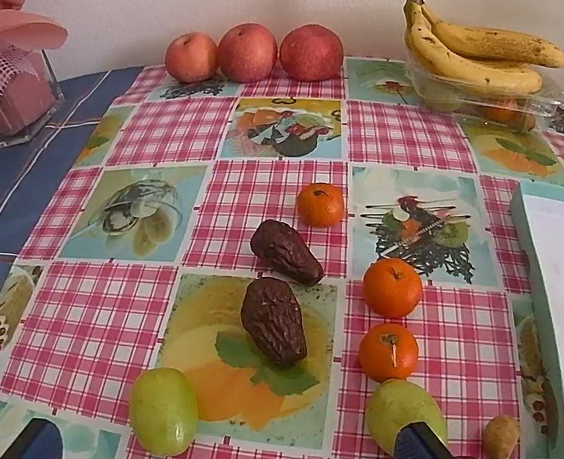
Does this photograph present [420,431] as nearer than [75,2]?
Yes

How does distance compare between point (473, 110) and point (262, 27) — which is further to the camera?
point (262, 27)

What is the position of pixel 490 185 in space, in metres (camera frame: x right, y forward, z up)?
(0.193, 0.336, 0.048)

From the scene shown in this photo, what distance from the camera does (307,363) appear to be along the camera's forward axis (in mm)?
240

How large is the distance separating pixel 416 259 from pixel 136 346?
0.213 meters

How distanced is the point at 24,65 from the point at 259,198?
1.129 ft

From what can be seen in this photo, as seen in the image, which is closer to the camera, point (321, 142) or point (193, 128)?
point (321, 142)

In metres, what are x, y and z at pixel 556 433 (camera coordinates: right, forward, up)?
(0.173, 0.178, -0.110)

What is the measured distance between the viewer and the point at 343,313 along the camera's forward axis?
0.866ft

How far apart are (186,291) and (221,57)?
1.080ft

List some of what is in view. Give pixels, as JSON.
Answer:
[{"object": "glass vase", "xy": [33, 104]}, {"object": "clear plastic box", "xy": [465, 104]}]

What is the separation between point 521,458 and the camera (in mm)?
187

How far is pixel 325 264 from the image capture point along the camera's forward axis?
0.961ft

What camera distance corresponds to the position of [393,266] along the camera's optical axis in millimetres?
249

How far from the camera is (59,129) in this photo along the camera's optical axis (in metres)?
0.475

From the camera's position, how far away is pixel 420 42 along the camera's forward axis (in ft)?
1.227

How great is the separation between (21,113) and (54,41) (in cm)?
15.5

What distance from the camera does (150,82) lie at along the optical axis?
53.1cm
